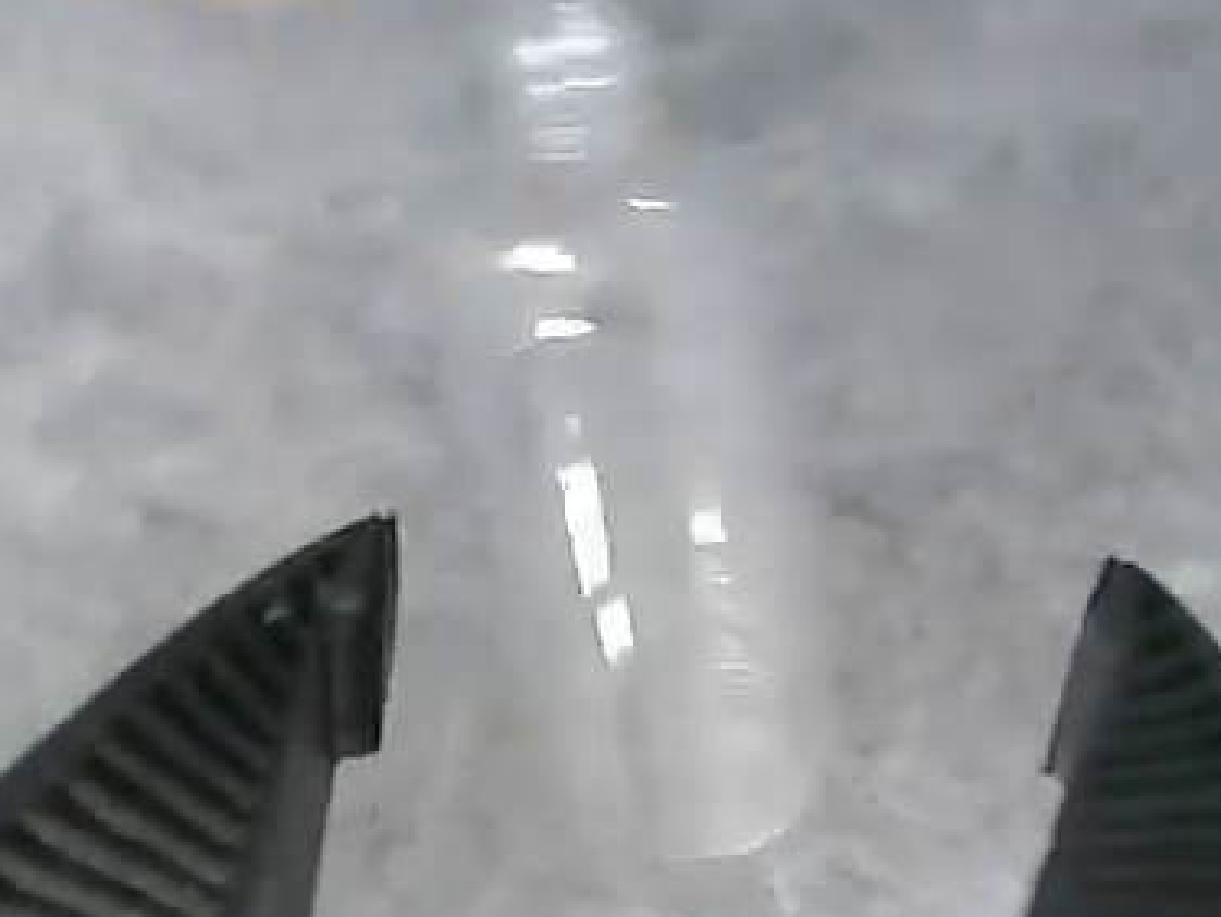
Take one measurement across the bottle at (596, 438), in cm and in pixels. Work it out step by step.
Physical span ≈ 4.5 cm
Edges: (471, 461), (773, 406)
Apparent span = sqrt((773 - 471)^2 + (461 - 406)^2) = 307 px
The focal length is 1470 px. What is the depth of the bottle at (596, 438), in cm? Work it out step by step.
Depth = focal length * physical span / apparent span = 1470 * 4.5 / 307 = 21.5 cm
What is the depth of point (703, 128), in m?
0.197
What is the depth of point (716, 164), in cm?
19.9
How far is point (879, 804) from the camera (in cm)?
24.4
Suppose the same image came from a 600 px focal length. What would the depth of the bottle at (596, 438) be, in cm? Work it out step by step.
Depth = focal length * physical span / apparent span = 600 * 4.5 / 307 = 8.8 cm
